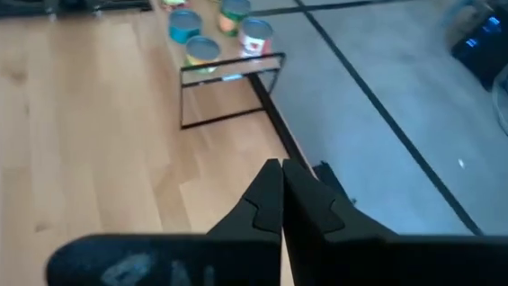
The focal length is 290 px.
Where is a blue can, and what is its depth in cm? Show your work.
Position in the image: (186, 22)
Opposite edges: (169, 26), (200, 26)
Apparent size = 200 - 169 = 31 px
Physical size: about 5.8 cm
Distance = focal length * physical size / apparent size = 290 * 5.8 / 31 = 54.3 cm
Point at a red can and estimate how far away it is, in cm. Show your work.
Position in the image: (255, 31)
Opposite edges: (255, 19), (255, 56)
Apparent size = 56 - 19 = 37 px
Physical size: about 7.1 cm
Distance = focal length * physical size / apparent size = 290 * 7.1 / 37 = 55.6 cm
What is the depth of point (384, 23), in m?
2.62
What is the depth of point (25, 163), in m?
0.52
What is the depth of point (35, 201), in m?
0.49
